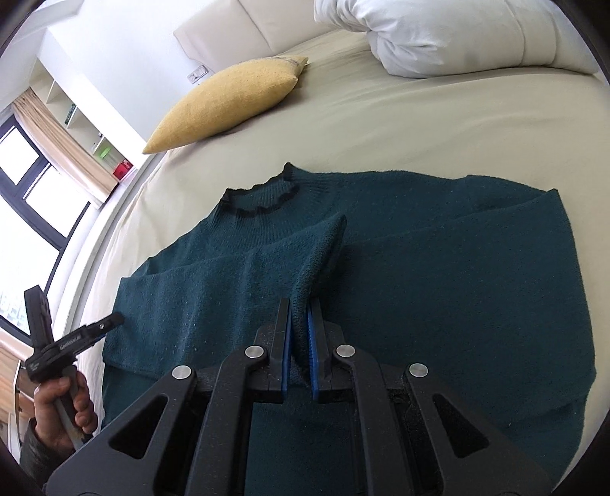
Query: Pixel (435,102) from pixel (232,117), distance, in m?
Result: 0.368 meters
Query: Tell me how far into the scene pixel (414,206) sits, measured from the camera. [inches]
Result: 5.7 inches
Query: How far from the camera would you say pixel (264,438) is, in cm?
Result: 10.4 centimeters
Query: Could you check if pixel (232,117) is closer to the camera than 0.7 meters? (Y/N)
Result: Y
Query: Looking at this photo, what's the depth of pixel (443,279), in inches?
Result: 4.3 inches
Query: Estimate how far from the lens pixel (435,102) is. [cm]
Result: 19.1 centimeters
